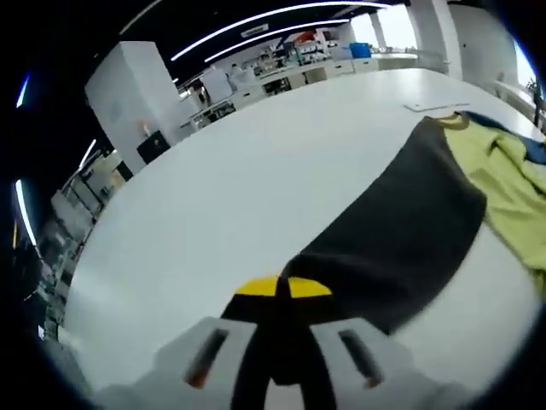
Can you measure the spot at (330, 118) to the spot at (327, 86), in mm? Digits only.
387

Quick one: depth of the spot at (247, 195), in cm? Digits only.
26.1

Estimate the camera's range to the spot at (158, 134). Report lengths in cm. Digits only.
176.3

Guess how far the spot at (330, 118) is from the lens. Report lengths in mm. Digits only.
358

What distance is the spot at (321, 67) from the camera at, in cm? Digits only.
171.4

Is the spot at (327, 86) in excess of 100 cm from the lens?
no

